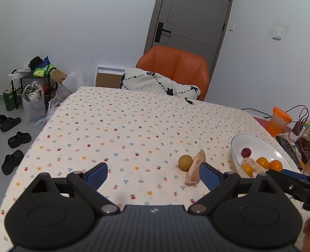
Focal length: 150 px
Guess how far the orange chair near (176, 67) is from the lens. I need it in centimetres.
Depth: 93.7 cm.
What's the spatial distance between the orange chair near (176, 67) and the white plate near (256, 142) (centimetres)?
They're about 74.8 cm apart.
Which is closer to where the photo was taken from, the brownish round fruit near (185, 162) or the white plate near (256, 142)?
It's the brownish round fruit.
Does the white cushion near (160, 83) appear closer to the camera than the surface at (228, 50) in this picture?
Yep
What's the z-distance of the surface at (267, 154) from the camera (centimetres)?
Maybe 31.6 cm.
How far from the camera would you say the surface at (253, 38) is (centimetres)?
101.7 cm or so.
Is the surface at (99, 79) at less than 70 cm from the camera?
Nope
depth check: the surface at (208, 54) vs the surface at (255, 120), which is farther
The more distant is the surface at (208, 54).
